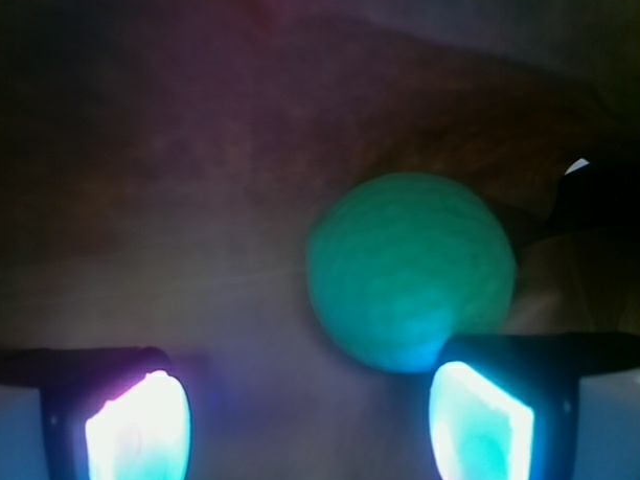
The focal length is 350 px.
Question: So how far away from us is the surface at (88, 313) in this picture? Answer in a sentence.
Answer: In this image, the depth of the surface at (88, 313) is roughly 7.7 cm.

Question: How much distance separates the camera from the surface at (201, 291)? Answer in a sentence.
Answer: From the look of it, the surface at (201, 291) is 8.3 cm from the camera.

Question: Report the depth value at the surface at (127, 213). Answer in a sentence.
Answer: In camera coordinates, the surface at (127, 213) has a depth of 7.6 cm.

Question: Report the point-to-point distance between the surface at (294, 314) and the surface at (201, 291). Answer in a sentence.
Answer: The Euclidean distance from the surface at (294, 314) to the surface at (201, 291) measures 2.4 cm.

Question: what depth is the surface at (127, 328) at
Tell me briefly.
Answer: The surface at (127, 328) is at a depth of 7.9 cm.

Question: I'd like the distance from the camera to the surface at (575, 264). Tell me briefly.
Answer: The scene depth at the surface at (575, 264) is 9.2 cm.

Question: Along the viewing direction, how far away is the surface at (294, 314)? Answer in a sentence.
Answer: Measured from the camera, the surface at (294, 314) is 8.5 cm away.

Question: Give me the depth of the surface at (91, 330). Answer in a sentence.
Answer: The distance between the camera and the surface at (91, 330) comes out to 7.7 cm.

